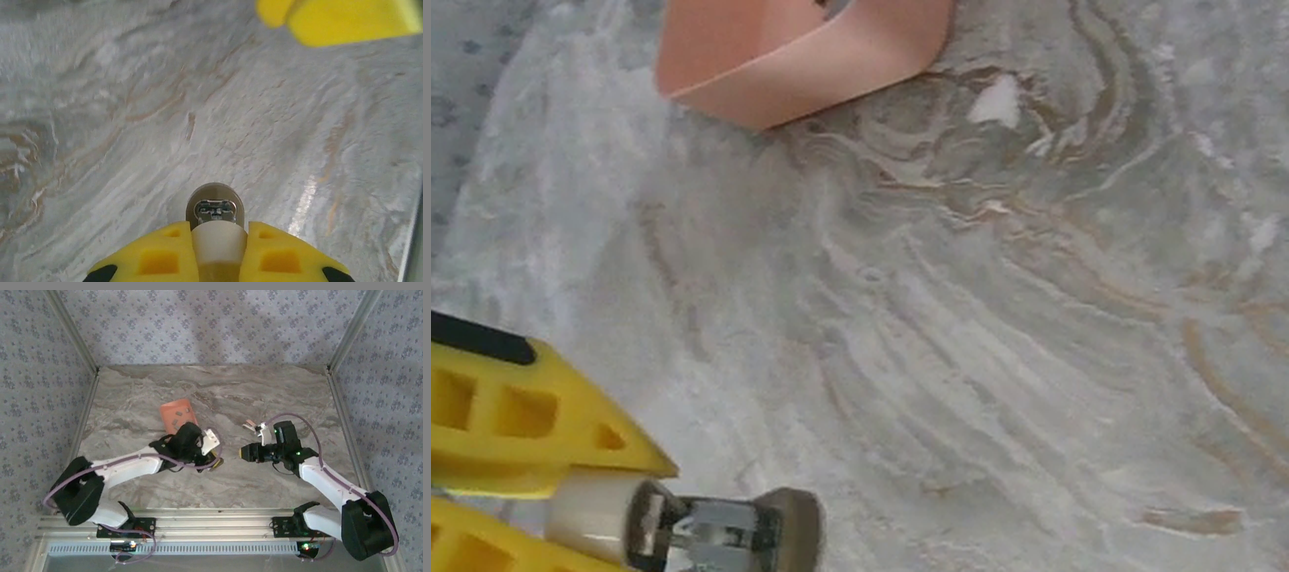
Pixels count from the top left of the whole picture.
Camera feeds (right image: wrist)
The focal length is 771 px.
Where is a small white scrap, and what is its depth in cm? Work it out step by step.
Pixel: (994, 103)
Opposite edges: (992, 122), (1001, 73)
Apparent size = √((1001 − 992)² + (122 − 73)²) = 50 px
Actual size ≈ 1.7 cm
Depth = focal length × actual size ÷ apparent size = 771 × 1.7 ÷ 50 = 26.2 cm
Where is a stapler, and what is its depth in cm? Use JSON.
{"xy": [721, 543], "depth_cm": 16.0}
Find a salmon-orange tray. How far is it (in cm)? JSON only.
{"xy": [798, 47], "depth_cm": 25.5}
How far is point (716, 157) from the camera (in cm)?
35.8
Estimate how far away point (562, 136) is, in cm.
49.0
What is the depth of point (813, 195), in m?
0.305
